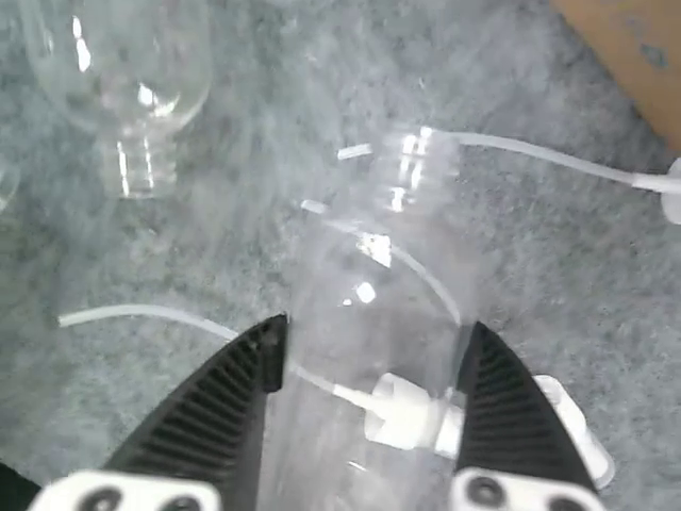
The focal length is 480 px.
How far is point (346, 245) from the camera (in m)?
0.166
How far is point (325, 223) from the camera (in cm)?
16.4
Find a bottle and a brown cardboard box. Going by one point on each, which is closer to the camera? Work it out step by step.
Bottle: pixel (121, 66), depth ~ 14.7 cm
Brown cardboard box: pixel (634, 34), depth ~ 12.5 cm
Depths: 12.5 < 14.7
Closer: brown cardboard box
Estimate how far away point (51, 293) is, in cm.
16.6
